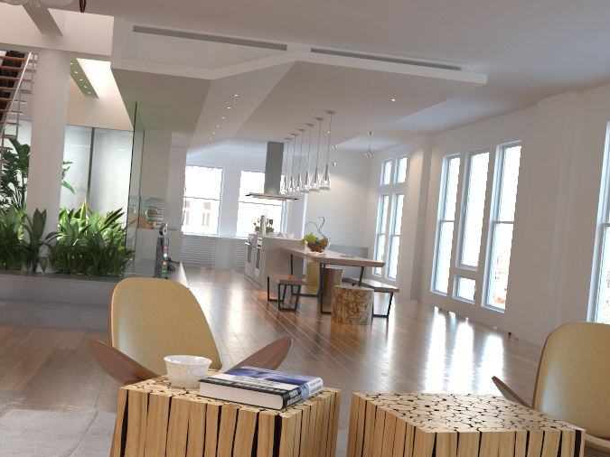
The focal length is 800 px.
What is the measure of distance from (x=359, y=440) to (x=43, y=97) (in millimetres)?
6393

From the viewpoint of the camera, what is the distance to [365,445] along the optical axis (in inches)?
98.7

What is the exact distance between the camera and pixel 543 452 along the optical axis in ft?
7.62

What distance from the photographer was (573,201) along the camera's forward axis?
8407 mm

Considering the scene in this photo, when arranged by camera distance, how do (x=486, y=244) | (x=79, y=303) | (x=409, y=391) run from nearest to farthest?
(x=409, y=391) < (x=79, y=303) < (x=486, y=244)

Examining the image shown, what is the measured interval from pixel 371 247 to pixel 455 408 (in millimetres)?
13857

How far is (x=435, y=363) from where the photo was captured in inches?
264

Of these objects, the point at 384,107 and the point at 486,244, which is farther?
the point at 486,244

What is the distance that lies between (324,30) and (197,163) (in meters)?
10.4

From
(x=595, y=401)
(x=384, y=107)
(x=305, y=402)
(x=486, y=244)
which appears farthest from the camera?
(x=486, y=244)

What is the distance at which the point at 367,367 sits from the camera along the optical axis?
6.22 metres

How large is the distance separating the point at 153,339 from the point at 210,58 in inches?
160

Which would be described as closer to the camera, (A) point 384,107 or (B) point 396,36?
(B) point 396,36

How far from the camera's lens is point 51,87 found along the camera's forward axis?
798 centimetres

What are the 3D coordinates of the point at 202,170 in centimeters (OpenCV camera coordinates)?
(-217, -124, 1710)

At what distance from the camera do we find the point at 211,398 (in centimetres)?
236

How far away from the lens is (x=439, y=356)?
7133mm

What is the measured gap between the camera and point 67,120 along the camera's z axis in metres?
12.1

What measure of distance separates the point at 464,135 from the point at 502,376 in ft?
19.7

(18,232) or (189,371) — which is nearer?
(189,371)

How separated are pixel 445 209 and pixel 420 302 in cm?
155

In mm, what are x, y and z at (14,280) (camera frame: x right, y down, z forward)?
(-2664, 478, 7337)

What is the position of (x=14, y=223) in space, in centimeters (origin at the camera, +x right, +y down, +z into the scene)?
(-292, -5, 805)
